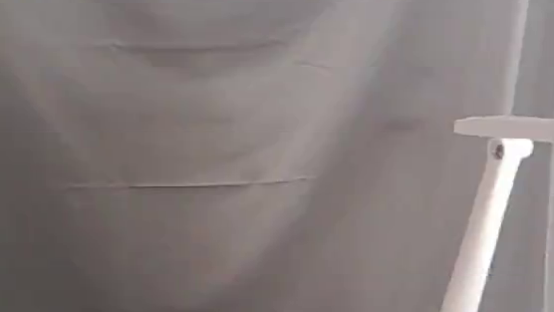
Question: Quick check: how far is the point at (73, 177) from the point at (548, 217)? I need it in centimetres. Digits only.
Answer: 85.6

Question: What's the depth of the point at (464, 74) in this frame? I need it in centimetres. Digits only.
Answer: 158.4

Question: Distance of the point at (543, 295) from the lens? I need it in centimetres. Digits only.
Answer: 151.5

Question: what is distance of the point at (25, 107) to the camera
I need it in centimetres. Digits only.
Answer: 166.4

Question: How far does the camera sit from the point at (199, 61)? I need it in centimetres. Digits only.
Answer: 162.6

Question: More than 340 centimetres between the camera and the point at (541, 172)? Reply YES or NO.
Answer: NO

